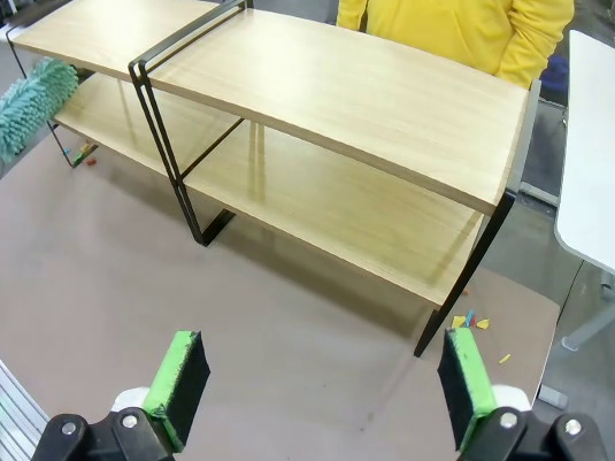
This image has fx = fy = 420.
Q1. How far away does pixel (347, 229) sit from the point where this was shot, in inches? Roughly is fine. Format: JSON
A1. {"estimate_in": 20}

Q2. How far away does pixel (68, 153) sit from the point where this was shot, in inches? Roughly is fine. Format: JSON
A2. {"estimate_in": 32}

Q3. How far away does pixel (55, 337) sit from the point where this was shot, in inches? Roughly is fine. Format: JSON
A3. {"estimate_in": 23}

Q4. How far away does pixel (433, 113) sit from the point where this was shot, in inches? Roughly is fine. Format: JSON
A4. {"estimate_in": 14}

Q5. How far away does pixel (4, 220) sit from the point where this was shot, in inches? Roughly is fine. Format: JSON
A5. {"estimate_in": 28}

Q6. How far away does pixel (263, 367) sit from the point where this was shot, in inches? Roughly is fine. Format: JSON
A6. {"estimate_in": 23}

